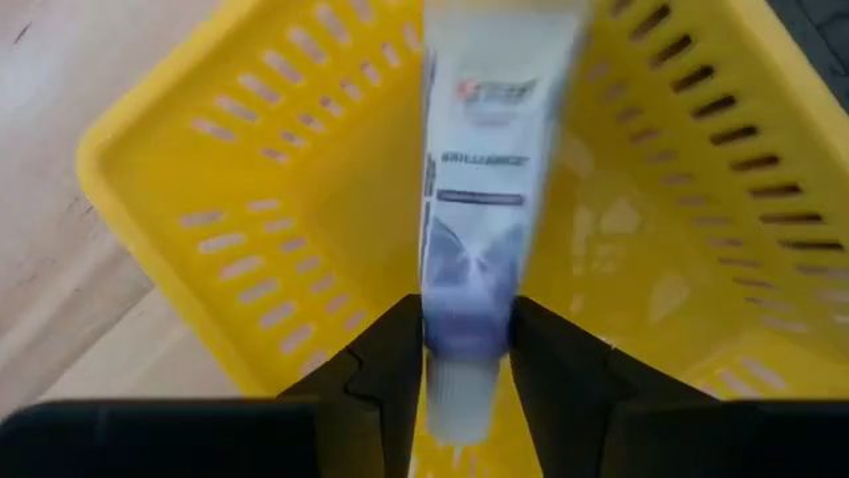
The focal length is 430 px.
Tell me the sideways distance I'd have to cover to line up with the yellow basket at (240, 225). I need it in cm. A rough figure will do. left: 6
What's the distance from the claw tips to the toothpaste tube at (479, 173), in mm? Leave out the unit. 40
